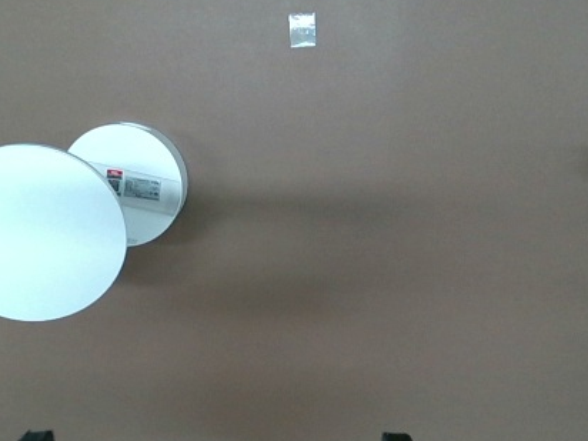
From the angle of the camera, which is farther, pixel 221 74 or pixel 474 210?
pixel 474 210

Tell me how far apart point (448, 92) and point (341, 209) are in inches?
5.92

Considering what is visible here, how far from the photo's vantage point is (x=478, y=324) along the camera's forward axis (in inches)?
23.55

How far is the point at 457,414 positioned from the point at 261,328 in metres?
0.241

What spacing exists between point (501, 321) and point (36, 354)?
50.3 centimetres

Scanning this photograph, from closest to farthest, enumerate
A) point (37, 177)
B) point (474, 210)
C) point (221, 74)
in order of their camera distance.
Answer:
point (37, 177)
point (221, 74)
point (474, 210)

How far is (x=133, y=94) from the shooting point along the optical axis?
52.5cm

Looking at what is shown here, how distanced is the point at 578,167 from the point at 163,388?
48.7 cm

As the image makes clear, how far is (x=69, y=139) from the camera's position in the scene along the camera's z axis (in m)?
0.530

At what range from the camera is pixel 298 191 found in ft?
1.822

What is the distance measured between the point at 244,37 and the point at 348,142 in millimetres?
140

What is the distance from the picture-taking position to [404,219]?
0.568 m

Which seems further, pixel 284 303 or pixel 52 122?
pixel 284 303

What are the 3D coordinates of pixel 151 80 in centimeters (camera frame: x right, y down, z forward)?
(-13.6, -13.3, 52.3)

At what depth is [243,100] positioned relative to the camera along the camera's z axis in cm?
53.2

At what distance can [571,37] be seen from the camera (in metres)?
0.536

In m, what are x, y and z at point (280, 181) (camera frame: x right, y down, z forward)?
(-0.014, -0.038, 0.552)

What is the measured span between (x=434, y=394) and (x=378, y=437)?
80 millimetres

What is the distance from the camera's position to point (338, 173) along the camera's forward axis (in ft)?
1.816

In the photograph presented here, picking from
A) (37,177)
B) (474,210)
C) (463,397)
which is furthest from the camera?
(463,397)

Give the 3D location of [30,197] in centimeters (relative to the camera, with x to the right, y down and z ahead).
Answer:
(-16.2, -1.4, 32.8)

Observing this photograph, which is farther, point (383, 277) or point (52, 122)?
point (383, 277)

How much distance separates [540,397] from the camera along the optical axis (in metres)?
0.622
